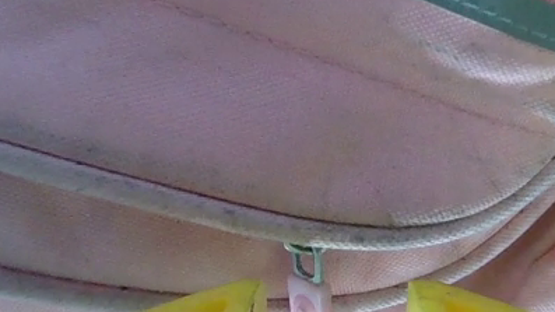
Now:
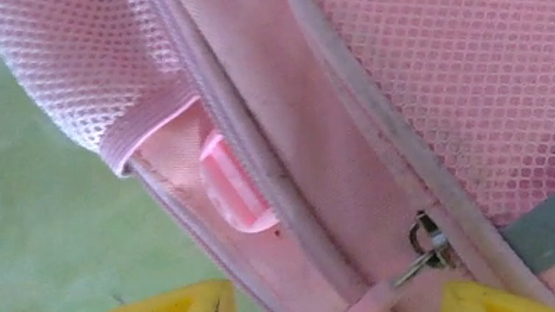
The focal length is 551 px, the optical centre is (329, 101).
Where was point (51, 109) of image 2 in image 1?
out of view
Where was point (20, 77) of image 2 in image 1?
out of view
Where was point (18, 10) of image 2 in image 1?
out of view
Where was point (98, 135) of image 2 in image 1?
out of view
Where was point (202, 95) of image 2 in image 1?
out of view
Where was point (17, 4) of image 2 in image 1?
out of view
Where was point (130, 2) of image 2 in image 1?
out of view
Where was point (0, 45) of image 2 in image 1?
out of view
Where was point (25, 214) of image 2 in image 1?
out of view
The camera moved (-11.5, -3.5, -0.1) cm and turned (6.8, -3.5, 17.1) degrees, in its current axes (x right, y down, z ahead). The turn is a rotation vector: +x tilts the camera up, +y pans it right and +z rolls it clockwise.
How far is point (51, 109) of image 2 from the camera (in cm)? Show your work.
Match in image 1: out of view, so can't triangulate
Depth by eye ≈ 17.0 cm
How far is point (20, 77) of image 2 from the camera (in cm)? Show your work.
Match in image 1: out of view, so can't triangulate
Depth by eye ≈ 17.0 cm
